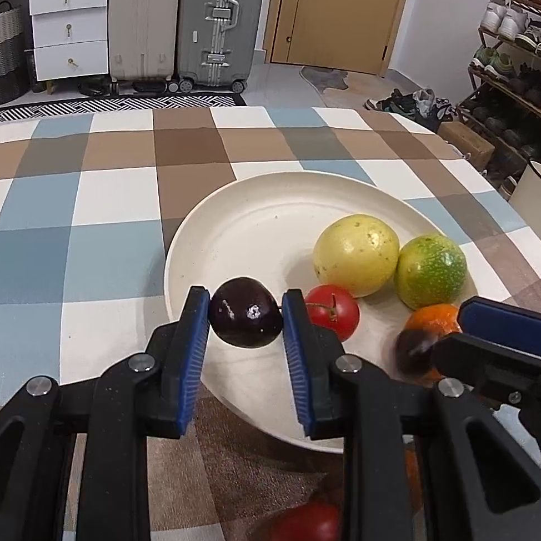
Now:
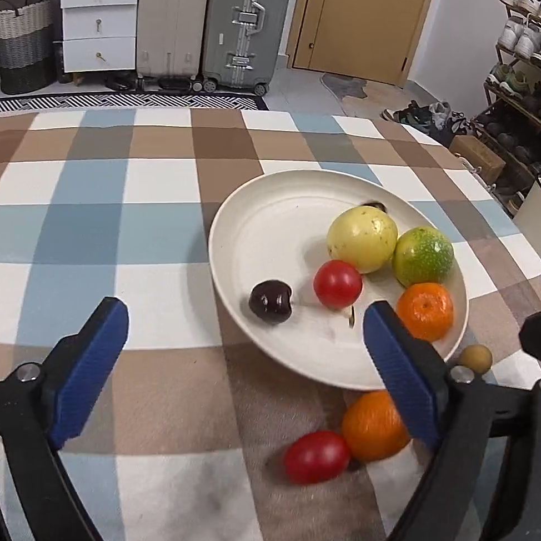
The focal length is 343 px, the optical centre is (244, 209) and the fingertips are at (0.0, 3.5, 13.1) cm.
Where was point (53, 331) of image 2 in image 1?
[0, 386]
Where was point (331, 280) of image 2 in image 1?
[320, 311]
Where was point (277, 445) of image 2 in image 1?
[262, 520]
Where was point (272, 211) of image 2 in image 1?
[246, 224]
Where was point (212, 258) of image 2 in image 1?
[168, 290]
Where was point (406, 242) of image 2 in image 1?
[411, 255]
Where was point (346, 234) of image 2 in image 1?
[337, 253]
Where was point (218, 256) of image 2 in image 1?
[176, 289]
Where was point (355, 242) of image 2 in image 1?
[349, 261]
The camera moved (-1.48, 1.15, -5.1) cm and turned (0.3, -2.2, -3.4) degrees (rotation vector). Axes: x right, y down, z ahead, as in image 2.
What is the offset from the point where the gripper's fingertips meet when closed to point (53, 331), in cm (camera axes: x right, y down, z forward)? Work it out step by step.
Match in image 1: (0, 386)
Lens distortion: too large to triangulate
Estimated depth ≈ 19.6 cm
Right of the camera ≈ -13.0 cm
Down from the camera ≈ 8.3 cm
From the fingertips = (right, down, depth) − fingertips = (-13.0, 8.3, 19.6) − (0.0, 3.5, 13.1) = (-13.0, 4.8, 6.5) cm
Is that point where the fingertips would close? no
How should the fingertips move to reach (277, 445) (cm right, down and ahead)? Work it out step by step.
Match in image 1: (262, 520)
Lens distortion: too large to triangulate
Estimated depth ≈ 16.7 cm
Right of the camera ≈ 1.9 cm
Down from the camera ≈ 14.0 cm
From the fingertips = (right, down, depth) − fingertips = (1.9, 14.0, 16.7) − (0.0, 3.5, 13.1) = (1.9, 10.5, 3.6) cm
Is that point where the fingertips would close? no
